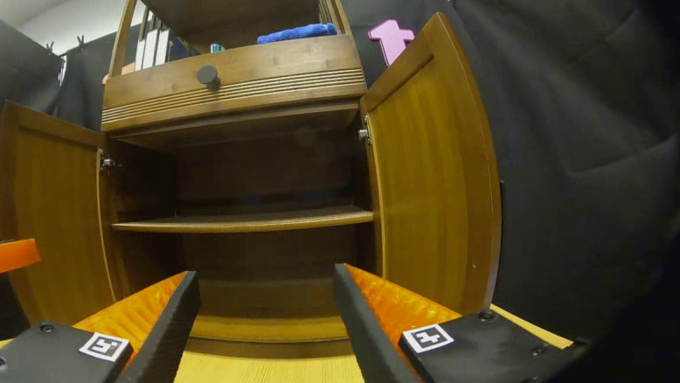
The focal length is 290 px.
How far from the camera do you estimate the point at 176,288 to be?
0.116 metres

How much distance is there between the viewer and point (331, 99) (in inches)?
19.18

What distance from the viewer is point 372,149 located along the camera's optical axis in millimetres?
490

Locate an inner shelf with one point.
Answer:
(242, 220)

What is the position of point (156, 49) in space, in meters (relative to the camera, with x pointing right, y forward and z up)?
(-0.451, 0.515, 0.414)

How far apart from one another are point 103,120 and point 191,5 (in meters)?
0.620

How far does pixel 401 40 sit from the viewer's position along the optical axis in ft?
3.166

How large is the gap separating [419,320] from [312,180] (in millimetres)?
789

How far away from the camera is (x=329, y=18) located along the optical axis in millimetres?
635

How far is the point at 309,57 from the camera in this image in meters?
0.482

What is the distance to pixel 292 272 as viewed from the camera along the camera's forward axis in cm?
85.6

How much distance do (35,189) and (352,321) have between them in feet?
1.631

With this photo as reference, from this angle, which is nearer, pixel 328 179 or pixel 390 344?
pixel 390 344

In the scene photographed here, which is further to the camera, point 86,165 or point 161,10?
point 161,10

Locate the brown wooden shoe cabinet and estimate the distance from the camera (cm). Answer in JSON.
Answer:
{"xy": [230, 85], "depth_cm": 46.4}

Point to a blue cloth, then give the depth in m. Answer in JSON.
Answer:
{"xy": [295, 34], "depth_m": 0.508}

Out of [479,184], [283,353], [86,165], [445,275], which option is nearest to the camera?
[479,184]

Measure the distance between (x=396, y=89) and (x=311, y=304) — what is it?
625mm

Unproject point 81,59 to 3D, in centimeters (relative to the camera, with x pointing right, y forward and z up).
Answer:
(-126.5, 79.9, 74.3)

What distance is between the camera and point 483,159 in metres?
0.217
